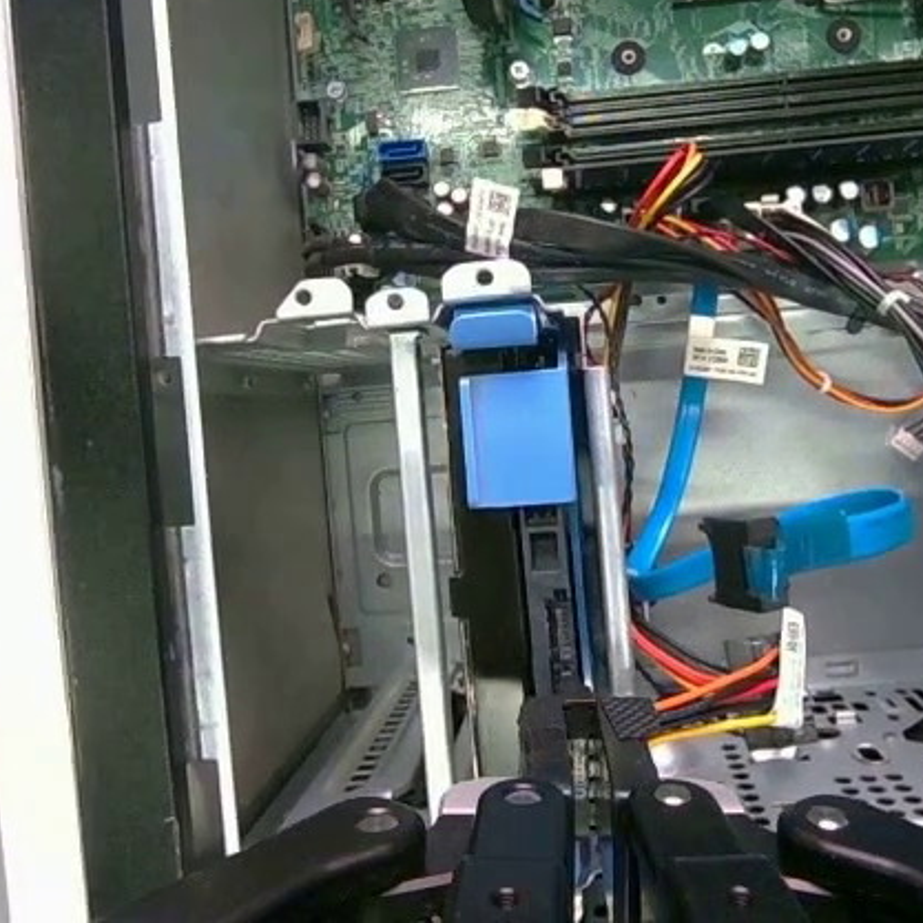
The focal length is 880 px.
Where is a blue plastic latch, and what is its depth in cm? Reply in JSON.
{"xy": [519, 441], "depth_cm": 17.1}
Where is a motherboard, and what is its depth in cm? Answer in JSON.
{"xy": [523, 25], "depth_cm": 31.1}
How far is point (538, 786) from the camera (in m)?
0.117
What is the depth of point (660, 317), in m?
0.321
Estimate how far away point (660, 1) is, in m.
0.308
